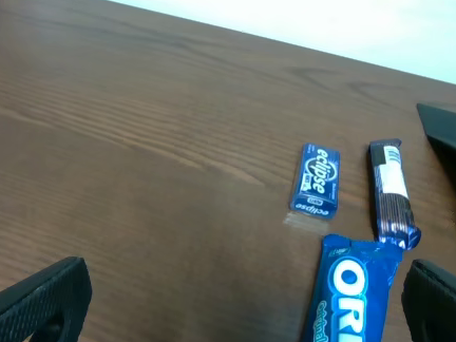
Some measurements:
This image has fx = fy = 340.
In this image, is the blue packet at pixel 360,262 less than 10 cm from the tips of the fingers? no
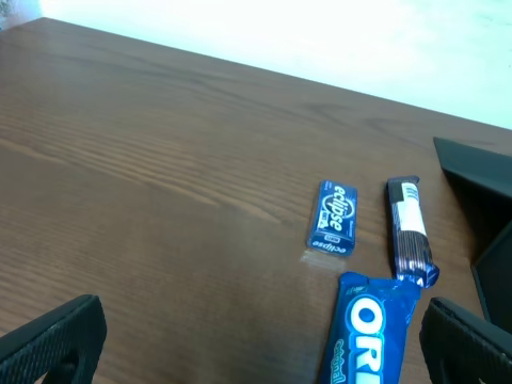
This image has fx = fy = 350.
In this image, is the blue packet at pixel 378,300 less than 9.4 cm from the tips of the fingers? no
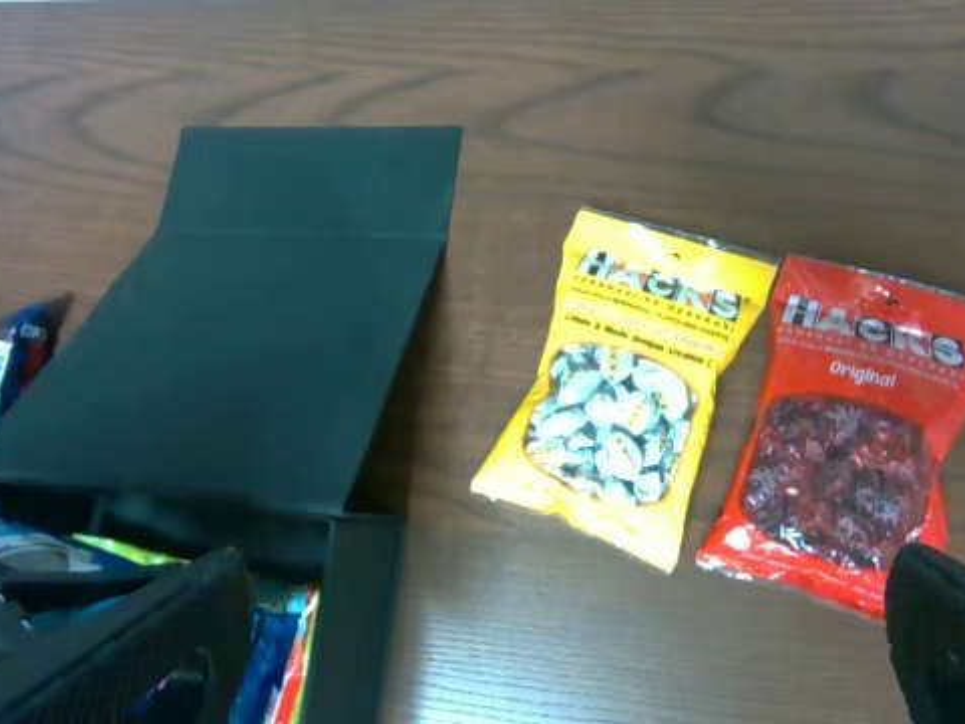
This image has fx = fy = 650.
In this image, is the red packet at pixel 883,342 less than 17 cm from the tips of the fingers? no
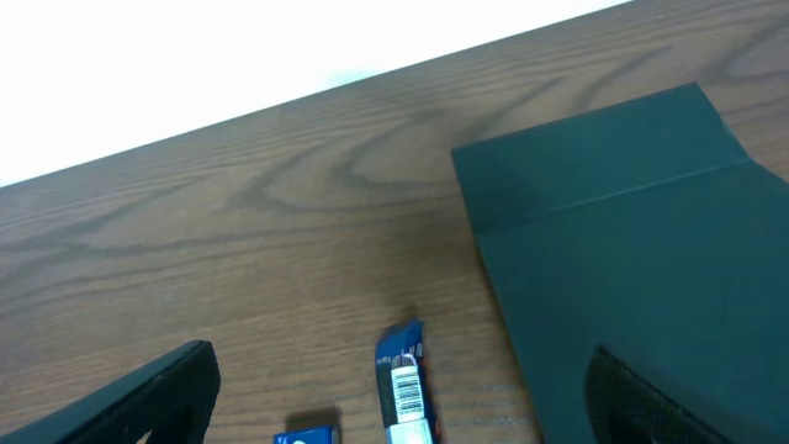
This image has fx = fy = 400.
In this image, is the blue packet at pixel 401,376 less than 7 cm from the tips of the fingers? no
